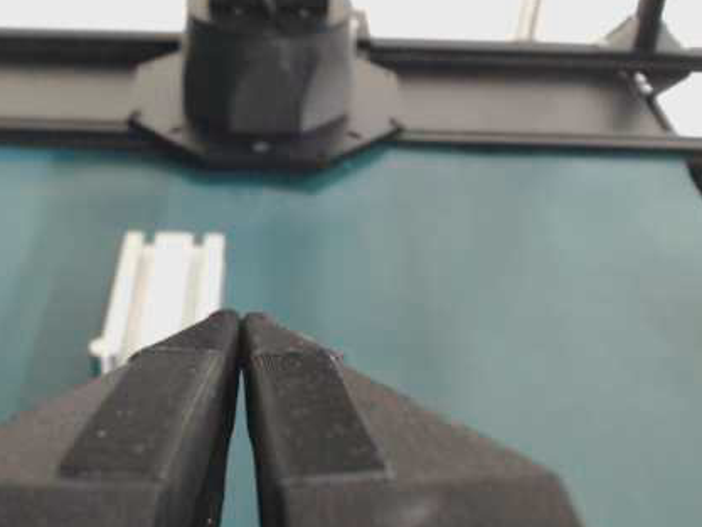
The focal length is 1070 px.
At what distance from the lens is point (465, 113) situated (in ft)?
3.04

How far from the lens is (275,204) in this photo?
2.558ft

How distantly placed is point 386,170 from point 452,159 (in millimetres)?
60

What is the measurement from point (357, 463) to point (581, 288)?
0.62 m

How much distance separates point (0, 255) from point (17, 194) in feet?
0.28

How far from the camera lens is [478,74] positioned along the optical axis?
1.00 m

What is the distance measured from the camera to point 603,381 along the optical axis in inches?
24.38

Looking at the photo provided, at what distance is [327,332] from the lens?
0.64 meters

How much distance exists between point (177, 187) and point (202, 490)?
0.68 meters

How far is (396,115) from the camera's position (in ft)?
2.88

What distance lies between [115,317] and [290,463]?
466 mm

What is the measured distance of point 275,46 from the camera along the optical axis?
772 millimetres

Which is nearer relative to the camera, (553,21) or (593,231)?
(593,231)

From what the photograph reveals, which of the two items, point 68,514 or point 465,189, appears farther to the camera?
point 465,189

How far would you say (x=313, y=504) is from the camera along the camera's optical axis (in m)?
0.09

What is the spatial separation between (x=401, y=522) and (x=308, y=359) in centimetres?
4.7

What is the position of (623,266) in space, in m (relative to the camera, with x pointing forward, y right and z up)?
(0.732, 0.182, -0.002)

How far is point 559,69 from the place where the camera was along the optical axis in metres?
1.02

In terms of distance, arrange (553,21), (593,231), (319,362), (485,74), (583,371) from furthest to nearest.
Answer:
(553,21) > (485,74) > (593,231) > (583,371) > (319,362)

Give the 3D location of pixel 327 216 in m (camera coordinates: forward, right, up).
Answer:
(0.768, -0.017, 0.034)

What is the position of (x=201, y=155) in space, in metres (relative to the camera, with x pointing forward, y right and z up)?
(0.796, -0.112, 0.080)

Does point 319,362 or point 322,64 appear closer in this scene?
point 319,362

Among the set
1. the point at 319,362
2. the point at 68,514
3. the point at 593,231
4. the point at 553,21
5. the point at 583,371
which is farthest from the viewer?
the point at 553,21
